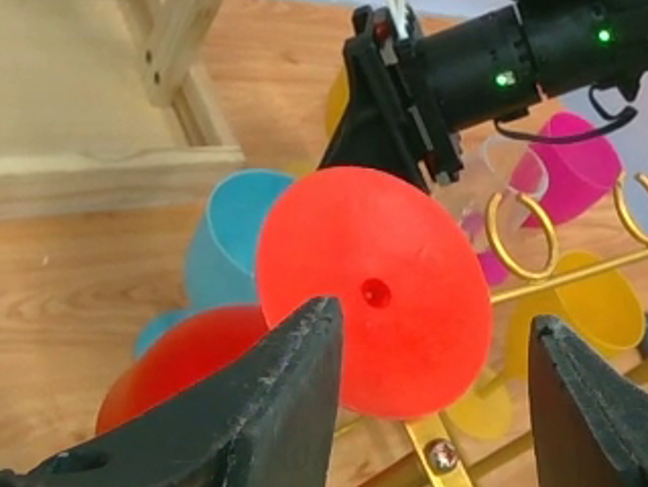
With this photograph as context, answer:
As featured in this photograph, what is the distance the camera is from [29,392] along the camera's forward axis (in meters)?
0.517

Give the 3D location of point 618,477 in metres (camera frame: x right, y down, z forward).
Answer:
(0.028, 0.022, 0.072)

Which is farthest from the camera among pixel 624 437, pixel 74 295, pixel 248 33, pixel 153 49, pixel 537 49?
pixel 248 33

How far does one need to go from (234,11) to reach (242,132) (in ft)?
0.542

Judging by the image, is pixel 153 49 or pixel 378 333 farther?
pixel 153 49

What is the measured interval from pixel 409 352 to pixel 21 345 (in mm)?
382

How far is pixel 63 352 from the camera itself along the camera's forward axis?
54.1cm

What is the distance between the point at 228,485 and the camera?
0.249ft

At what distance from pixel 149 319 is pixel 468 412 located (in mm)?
263

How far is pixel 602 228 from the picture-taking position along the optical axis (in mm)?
888

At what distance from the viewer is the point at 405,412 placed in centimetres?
20.3

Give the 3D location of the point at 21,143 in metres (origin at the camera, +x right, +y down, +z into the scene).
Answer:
(-0.218, -0.074, 0.609)

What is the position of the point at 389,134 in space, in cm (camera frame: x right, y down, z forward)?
(3.6, -5.9, 42.6)

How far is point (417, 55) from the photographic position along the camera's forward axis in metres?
0.405

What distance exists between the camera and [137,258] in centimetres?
60.3

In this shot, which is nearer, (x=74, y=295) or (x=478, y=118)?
(x=478, y=118)

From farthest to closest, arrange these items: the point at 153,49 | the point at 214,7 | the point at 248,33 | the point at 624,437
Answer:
the point at 248,33 → the point at 153,49 → the point at 214,7 → the point at 624,437

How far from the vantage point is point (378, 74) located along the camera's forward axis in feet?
1.315

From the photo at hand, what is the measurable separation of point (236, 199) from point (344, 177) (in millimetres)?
254

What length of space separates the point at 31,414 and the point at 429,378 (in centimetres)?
36.7

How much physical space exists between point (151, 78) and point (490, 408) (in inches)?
15.62

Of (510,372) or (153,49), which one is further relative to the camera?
(153,49)

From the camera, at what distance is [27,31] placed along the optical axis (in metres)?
0.670
